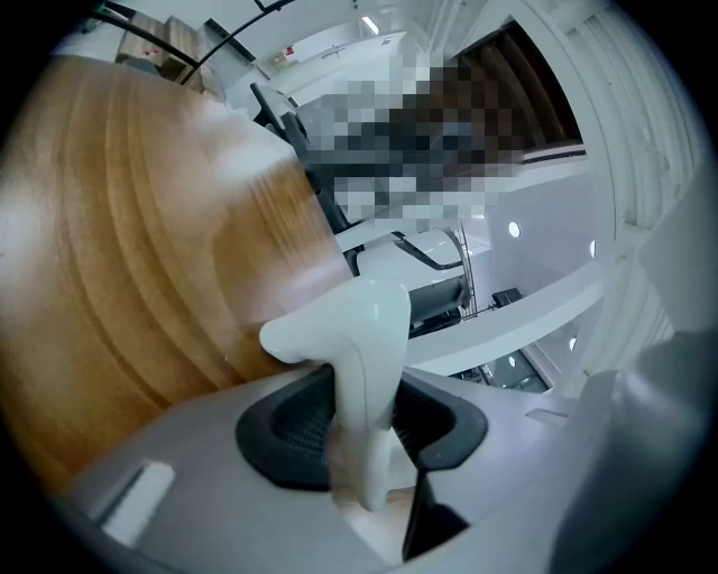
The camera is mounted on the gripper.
Work out how far point (333, 219) is from the camera's viewpoint. I need it in meters. Round it. Use a full sentence. Judging by eye, point (333, 219) is 1.5 metres from the camera.
Work out how far point (314, 269) is from the camera's viewpoint. I need it in meters. Round it. Use a full sentence. Judging by eye, point (314, 269) is 0.2 metres from the camera.
Work out how far point (513, 239) is from the camera's viewpoint. I need it in meters. Round it. Use a full sentence. Judging by eye, point (513, 239) is 4.2 metres from the camera.
Work out how far point (453, 304) is from the camera's viewpoint. I need it in meters. Round it. Use a full sentence. Judging by eye, point (453, 304) is 1.2 metres from the camera.
Work out how far point (507, 265) is from the camera's viewpoint. I need it in meters. Round it. Use a full sentence. Judging by eye, point (507, 265) is 4.6 metres from the camera.
Which is closest to the camera between point (269, 266) and point (224, 258)? Use a full sentence. From the camera's viewpoint, the closer of point (269, 266) and point (224, 258) is point (224, 258).
